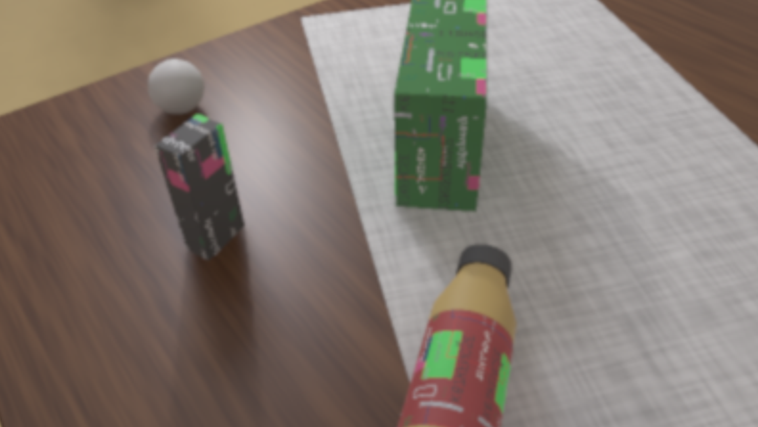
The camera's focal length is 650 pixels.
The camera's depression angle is 45 deg.
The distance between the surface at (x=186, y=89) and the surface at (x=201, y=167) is 15.2 centimetres.
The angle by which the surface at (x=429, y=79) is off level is 0 deg.
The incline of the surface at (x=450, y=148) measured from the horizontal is 90 deg.
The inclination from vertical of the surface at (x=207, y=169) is 0 deg.
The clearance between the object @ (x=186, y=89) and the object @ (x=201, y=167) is 11.6 centimetres.
